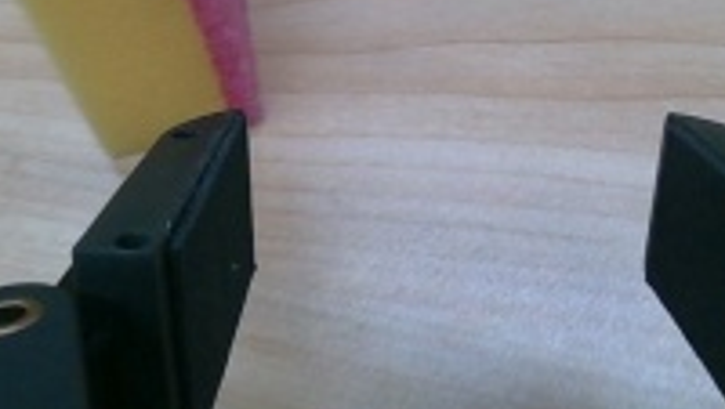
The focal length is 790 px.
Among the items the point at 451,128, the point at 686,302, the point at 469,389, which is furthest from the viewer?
the point at 451,128

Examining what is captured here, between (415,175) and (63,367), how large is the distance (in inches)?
3.70

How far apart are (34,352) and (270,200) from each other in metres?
0.086

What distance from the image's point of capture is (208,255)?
8.4 cm

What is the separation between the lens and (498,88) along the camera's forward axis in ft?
0.515

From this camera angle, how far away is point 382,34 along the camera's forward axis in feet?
0.544

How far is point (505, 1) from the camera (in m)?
0.168

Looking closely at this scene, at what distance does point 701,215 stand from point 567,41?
0.259ft

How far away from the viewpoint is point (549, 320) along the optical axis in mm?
133

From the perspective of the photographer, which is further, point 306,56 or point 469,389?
point 306,56

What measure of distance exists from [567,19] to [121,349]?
0.123m

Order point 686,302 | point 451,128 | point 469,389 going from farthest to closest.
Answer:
1. point 451,128
2. point 469,389
3. point 686,302

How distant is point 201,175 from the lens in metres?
0.086

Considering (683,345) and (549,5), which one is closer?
(683,345)

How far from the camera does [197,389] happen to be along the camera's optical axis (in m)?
0.080

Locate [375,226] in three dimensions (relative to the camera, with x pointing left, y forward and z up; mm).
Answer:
(-2, 144, -4)

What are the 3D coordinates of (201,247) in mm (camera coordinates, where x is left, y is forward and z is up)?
(16, 81, -4)

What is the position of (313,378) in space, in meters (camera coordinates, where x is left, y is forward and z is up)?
(0.008, 0.132, -0.028)

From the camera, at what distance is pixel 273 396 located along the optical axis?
0.430 ft

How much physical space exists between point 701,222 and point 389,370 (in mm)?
59

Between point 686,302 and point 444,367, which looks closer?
point 686,302

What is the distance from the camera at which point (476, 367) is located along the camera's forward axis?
130 millimetres

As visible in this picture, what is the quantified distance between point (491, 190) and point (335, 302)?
0.116 feet
